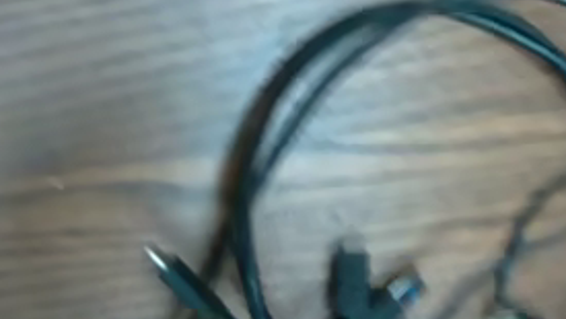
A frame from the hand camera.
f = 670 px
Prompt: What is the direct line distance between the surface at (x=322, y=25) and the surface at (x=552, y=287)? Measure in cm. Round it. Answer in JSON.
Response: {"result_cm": 14}

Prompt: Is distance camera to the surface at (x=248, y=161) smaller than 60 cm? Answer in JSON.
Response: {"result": true}

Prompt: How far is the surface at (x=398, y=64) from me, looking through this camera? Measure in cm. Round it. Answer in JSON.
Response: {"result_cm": 25}

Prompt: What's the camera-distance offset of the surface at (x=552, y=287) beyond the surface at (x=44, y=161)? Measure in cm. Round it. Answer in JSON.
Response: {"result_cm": 3}

